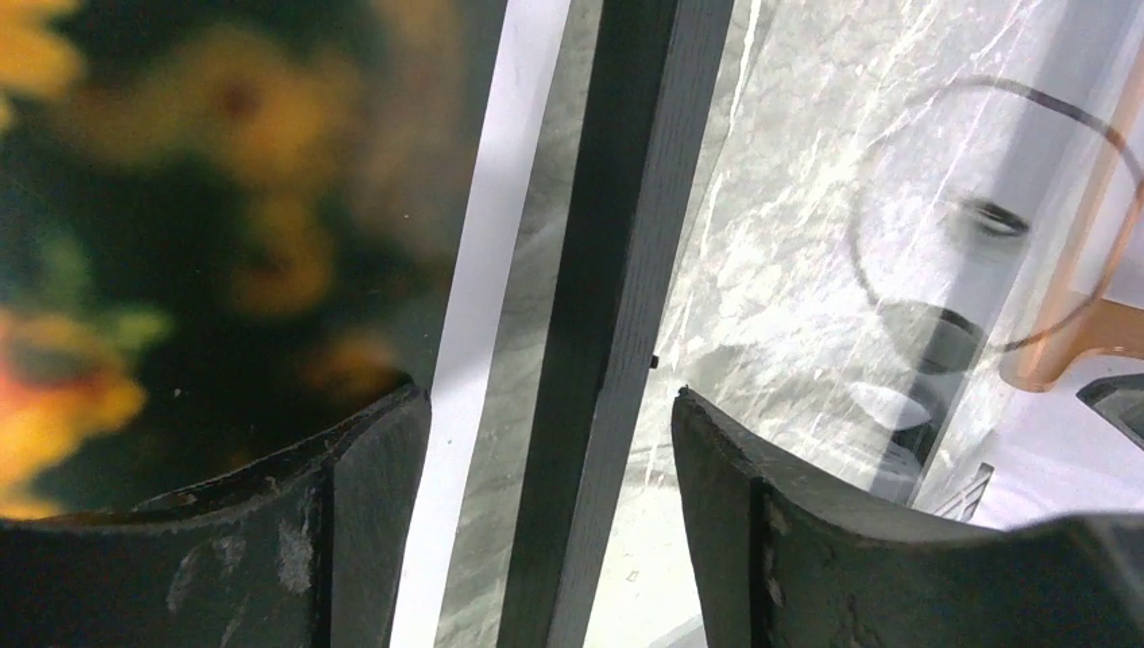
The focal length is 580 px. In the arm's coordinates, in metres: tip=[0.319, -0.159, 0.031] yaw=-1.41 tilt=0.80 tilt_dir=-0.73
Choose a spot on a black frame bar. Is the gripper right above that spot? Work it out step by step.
Black frame bar: at (661, 39)
Spot straight below the gripper: (500, 364)
Offset right in the picture ≈ 0.032 m
Offset up in the picture ≈ 0.083 m
Picture right, in the arm's axes = (cos(yaw), sin(yaw)) = (cos(-1.41), sin(-1.41)) = (0.160, -0.987)
Picture up, in the arm's axes = (-sin(yaw), cos(yaw)) = (0.987, 0.160)
Move = offset right · picture right + offset up · picture up = 0.032 · (0.160, -0.987) + 0.083 · (0.987, 0.160) = (0.087, -0.018) m
Goal = tip + move = (0.319, -0.159) + (0.087, -0.018) = (0.406, -0.177) m
Length of the move = √(0.087² + (-0.018)²) = 0.089 m
Lined up (within 0.02 m)? 0.089 ≥ 0.02, so no
